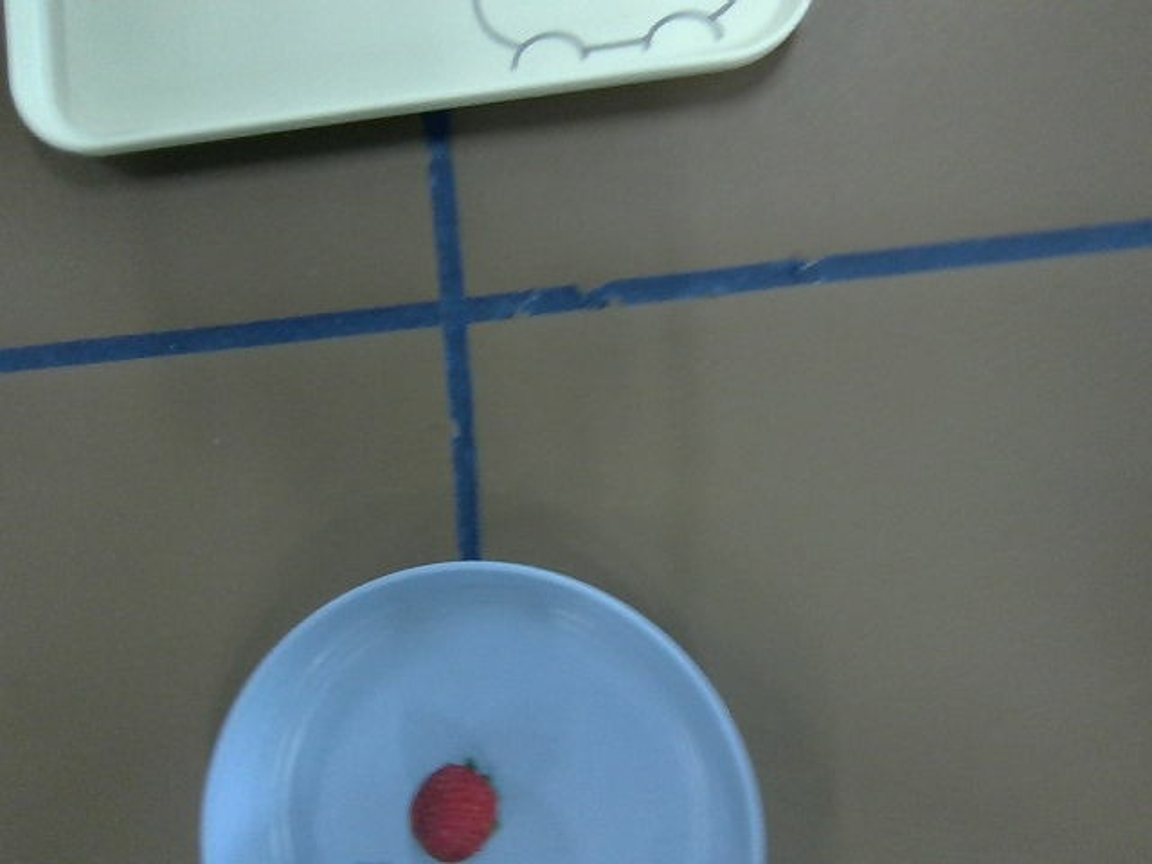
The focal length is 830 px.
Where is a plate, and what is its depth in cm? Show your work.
Position in the image: (510, 666)
Edges: (229, 712), (728, 712)
Apparent size = 728 - 229 = 499 px
Real size ≈ 17.6 cm
Distance from the camera = focal length × real size / apparent size = 830 × 17.6 / 499 = 29.3 cm
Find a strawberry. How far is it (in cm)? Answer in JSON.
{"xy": [454, 805], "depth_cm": 30.3}
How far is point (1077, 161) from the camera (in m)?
0.295
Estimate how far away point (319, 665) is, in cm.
30.6
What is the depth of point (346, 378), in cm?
32.0
